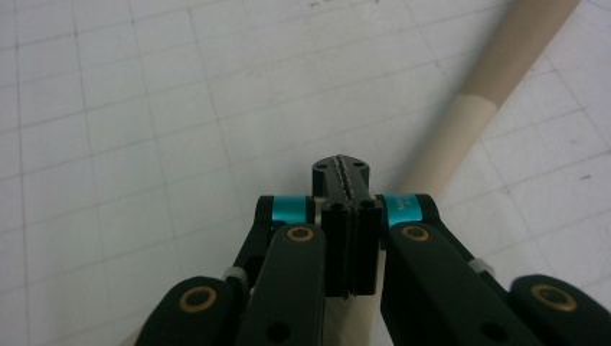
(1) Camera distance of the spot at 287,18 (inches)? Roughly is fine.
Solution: ~5in.
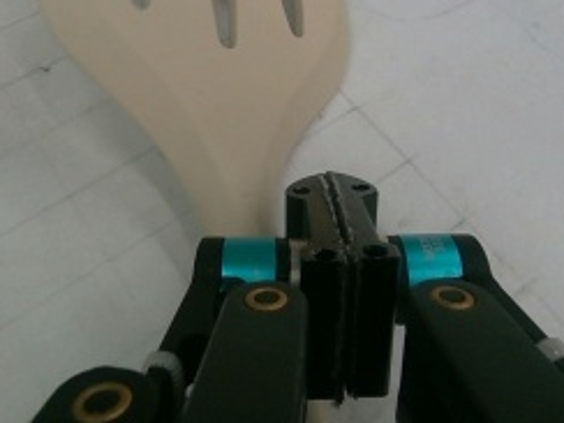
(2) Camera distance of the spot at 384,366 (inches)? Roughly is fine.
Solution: ~3in.
